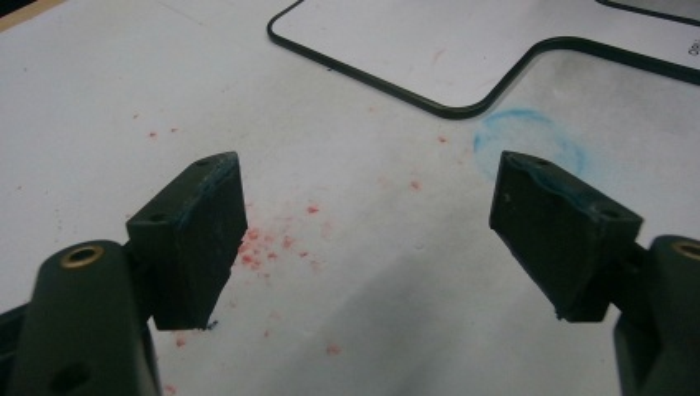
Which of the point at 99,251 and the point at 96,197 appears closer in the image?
the point at 99,251

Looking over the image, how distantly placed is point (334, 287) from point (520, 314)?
0.094 meters

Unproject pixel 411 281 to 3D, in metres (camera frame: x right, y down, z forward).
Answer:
(0.033, 0.043, 0.185)

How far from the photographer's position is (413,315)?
0.170 meters

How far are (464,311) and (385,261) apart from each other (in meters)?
0.046

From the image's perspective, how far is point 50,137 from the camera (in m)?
0.206

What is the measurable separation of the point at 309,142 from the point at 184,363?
159 mm

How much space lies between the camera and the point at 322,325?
15.4 cm

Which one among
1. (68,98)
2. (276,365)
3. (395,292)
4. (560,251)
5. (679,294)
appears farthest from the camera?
(68,98)

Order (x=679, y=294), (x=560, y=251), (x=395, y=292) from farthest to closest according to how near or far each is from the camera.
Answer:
(x=395, y=292) > (x=560, y=251) > (x=679, y=294)

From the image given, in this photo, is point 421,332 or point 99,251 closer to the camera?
point 99,251

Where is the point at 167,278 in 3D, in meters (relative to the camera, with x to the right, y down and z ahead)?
(-0.039, 0.017, 0.076)

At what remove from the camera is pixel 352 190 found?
0.224 metres

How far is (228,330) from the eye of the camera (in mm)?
140

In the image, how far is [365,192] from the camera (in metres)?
0.223

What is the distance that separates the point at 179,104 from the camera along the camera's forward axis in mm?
270

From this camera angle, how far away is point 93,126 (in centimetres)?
22.6

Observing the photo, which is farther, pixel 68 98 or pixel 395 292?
pixel 68 98

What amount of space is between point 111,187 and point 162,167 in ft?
0.102

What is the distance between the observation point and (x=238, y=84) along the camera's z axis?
285 millimetres

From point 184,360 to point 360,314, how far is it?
2.94 inches

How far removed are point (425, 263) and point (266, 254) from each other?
0.084m

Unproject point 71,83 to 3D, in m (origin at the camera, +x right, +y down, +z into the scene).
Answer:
(-0.204, -0.084, 0.261)
